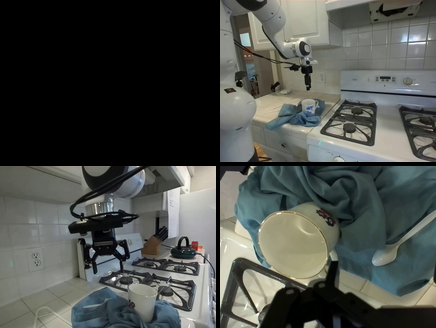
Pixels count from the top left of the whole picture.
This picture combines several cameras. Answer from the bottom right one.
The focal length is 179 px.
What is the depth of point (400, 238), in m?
0.29
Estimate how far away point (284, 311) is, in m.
0.09
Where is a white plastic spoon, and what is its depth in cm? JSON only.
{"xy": [390, 254], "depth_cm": 29.4}
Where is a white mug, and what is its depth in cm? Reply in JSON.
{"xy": [292, 244], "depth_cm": 22.3}
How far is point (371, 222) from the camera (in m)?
0.24
